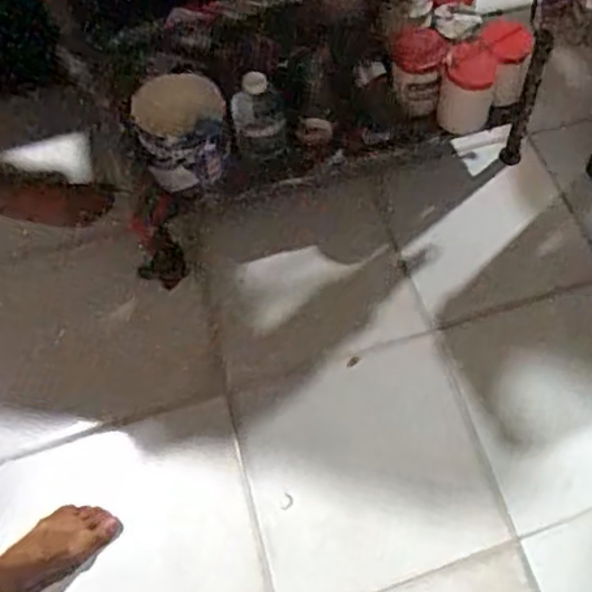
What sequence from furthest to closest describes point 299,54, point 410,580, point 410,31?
point 299,54 → point 410,31 → point 410,580

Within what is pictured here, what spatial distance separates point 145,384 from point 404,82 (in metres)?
0.77

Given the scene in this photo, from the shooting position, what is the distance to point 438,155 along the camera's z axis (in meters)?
1.53

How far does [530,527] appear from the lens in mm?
1273

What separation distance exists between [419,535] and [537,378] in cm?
38.3

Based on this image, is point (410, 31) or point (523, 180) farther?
point (523, 180)

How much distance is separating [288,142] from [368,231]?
247 mm

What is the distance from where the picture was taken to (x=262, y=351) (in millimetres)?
1470

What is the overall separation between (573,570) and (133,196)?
1.13m

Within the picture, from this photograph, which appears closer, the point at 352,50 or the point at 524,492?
the point at 524,492

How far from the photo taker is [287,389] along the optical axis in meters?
1.43

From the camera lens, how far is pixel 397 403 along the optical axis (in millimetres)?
1397

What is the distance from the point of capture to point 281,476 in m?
1.35

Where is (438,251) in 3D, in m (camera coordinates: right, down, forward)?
(0.303, -0.095, 1.537)

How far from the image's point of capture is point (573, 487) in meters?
1.30

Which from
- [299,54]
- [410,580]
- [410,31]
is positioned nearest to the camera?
[410,580]

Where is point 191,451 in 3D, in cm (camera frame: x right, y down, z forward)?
(-17.9, 27.3, 139.8)

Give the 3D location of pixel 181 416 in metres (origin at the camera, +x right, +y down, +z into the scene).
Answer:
(-0.201, 0.216, 1.431)

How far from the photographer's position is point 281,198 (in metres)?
1.53

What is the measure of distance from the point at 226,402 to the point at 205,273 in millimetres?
295

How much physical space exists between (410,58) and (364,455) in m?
0.76

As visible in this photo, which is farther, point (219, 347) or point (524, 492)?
point (219, 347)

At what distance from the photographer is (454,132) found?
1.48 metres
